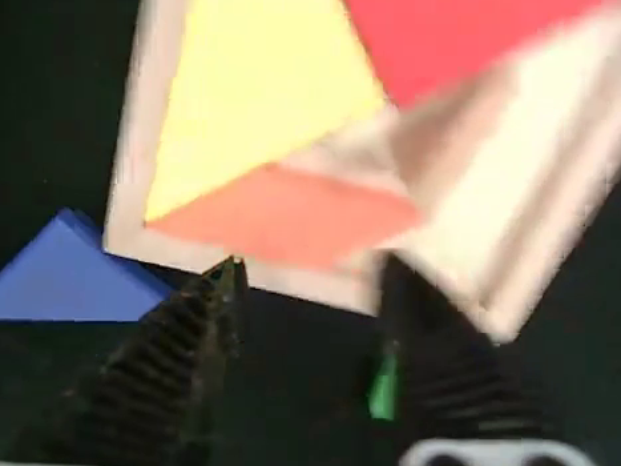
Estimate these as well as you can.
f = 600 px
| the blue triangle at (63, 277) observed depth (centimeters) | 17 |
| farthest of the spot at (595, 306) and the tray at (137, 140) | spot at (595, 306) |
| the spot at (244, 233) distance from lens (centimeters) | 17 |
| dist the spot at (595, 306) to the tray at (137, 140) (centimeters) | 16 |
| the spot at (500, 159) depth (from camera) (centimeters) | 17 |
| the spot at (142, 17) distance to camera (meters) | 0.15 |
